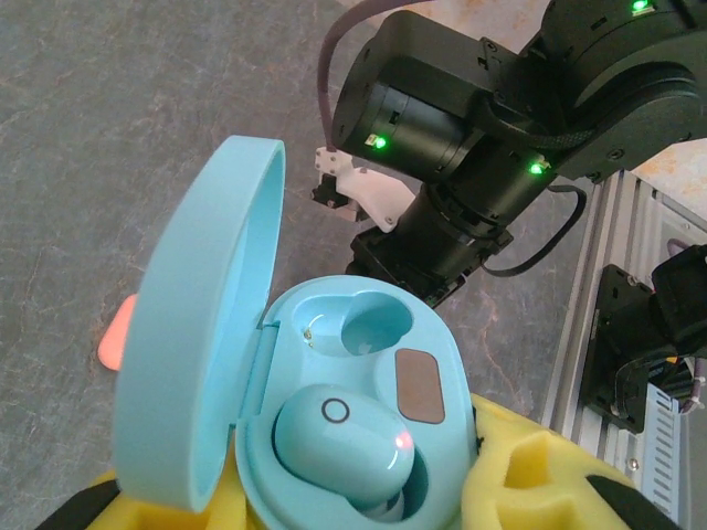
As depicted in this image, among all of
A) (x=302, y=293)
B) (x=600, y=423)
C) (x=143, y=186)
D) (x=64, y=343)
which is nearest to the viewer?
(x=302, y=293)

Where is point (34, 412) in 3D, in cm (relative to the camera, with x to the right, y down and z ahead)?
(-21.0, 9.8, 28.8)

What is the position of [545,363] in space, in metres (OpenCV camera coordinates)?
(0.202, 0.100, 0.443)

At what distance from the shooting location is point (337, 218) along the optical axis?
1.463 feet

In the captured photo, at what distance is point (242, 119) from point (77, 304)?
25.1cm

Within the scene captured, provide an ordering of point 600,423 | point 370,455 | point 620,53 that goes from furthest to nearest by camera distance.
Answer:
point 600,423, point 620,53, point 370,455

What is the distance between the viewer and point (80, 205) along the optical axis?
365 millimetres

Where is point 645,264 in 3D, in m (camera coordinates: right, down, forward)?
(0.395, -0.002, 0.572)

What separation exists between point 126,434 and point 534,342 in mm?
462

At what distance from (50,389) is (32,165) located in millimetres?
197

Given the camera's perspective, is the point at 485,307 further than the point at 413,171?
Yes

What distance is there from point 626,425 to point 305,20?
619 millimetres

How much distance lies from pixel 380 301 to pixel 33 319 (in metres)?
0.323

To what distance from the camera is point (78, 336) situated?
318mm

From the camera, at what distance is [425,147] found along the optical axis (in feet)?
0.700

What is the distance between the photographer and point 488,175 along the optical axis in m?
0.234

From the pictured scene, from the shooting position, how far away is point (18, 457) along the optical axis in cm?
27.4

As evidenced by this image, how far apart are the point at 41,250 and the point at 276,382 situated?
35.1cm

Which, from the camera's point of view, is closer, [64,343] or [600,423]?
[64,343]

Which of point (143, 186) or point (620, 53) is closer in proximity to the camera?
point (620, 53)

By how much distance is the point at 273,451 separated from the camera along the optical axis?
6.5 centimetres

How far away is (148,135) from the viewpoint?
0.420 m

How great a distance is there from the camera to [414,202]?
283 millimetres
